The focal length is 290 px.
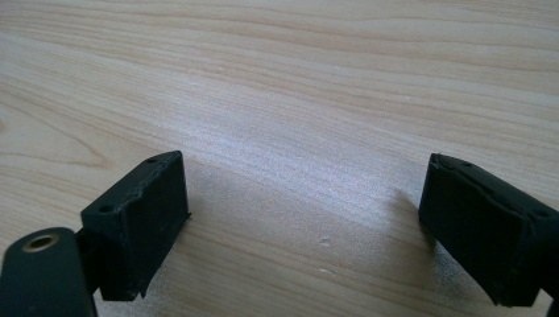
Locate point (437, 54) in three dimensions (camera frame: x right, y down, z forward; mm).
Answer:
(74, -49, 134)

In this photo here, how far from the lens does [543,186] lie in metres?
0.10

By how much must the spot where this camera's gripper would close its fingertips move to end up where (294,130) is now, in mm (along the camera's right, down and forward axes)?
(-3, -18, 3)

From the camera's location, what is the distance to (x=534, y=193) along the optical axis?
103mm

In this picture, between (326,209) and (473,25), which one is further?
(473,25)

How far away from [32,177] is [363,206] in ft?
0.40

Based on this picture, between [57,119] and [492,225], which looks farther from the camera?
[57,119]

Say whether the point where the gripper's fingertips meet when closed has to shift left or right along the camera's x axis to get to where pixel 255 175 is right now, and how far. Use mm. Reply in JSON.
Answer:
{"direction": "left", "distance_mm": 18}

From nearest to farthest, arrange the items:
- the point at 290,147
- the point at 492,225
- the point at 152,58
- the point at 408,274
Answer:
the point at 492,225 → the point at 408,274 → the point at 290,147 → the point at 152,58

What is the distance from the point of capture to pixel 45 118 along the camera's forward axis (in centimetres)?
11.8

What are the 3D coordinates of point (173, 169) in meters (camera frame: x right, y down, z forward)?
(-0.029, 0.003, 0.078)

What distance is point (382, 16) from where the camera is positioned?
14.6 cm

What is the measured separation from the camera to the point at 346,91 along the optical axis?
124 mm

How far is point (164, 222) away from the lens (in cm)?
7.4

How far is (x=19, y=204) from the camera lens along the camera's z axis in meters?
0.10

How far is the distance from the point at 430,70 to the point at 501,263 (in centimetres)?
9.5

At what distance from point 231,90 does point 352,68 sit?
0.06 m

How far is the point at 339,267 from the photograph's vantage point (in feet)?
0.30

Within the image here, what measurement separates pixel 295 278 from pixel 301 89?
7.6 cm

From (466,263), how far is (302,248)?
4.6cm

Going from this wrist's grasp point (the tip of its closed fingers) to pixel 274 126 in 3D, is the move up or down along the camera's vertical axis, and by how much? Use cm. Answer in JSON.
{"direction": "up", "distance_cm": 2.0}

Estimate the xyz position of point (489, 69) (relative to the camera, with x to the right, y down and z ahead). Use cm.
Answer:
(9.6, -4.1, 13.0)

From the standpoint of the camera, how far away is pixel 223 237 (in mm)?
96

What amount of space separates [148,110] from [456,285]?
0.13 metres

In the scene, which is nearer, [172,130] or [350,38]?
[172,130]

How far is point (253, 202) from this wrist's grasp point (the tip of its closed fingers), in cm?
2.3

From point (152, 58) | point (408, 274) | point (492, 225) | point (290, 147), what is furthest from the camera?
point (152, 58)
